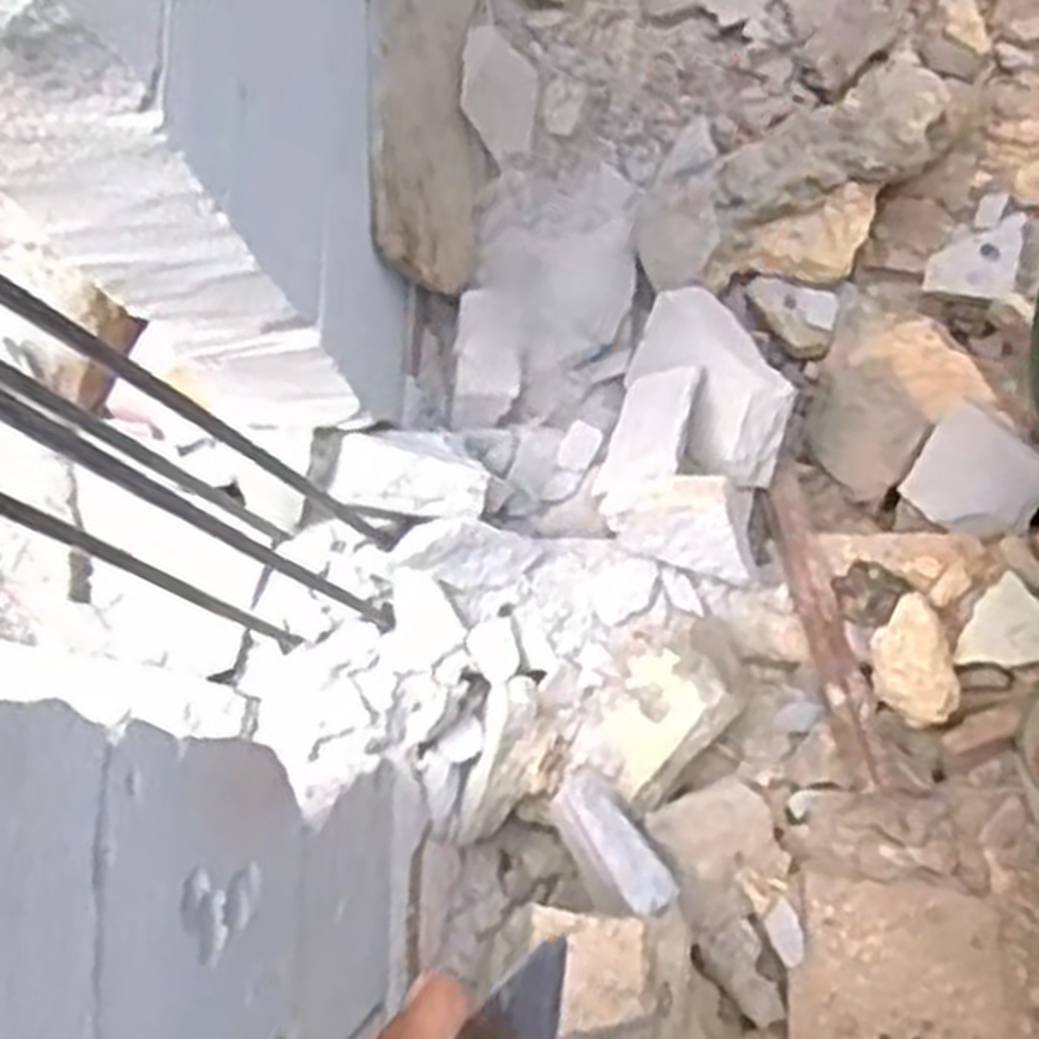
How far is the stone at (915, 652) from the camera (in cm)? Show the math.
Opposite edges: (904, 594), (936, 726)
Real size ~ 7.8 cm
Size in the image = sqrt((936 - 904)**2 + (726 - 594)**2) = 136 px
Focal length ~ 1330 px
Depth = focal length * real size / size in the image = 1330 * 7.8 / 136 = 76.3 cm
